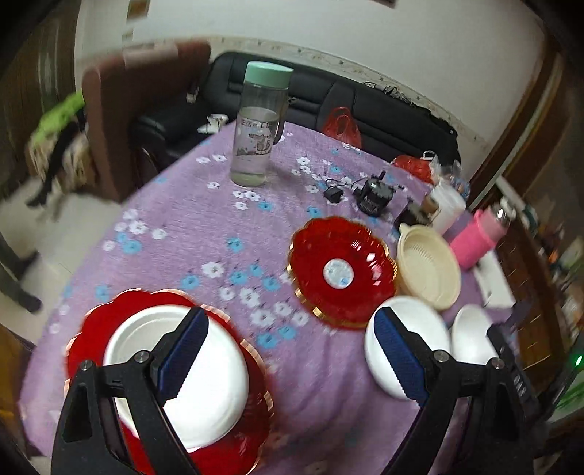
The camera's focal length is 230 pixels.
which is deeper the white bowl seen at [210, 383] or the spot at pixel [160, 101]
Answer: The spot at pixel [160, 101] lies farther out.
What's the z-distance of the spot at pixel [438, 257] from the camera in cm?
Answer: Depth: 36.2 centimetres.
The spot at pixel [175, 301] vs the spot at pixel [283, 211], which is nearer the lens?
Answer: It's the spot at pixel [175, 301].
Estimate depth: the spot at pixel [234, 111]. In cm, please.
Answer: It's about 119.0 centimetres away.
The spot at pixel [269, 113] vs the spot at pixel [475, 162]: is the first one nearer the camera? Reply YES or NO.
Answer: YES.
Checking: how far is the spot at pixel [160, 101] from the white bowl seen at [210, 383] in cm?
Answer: About 149.2 centimetres apart.
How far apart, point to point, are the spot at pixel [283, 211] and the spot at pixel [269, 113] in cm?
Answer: Roughly 15.9 centimetres in a straight line.
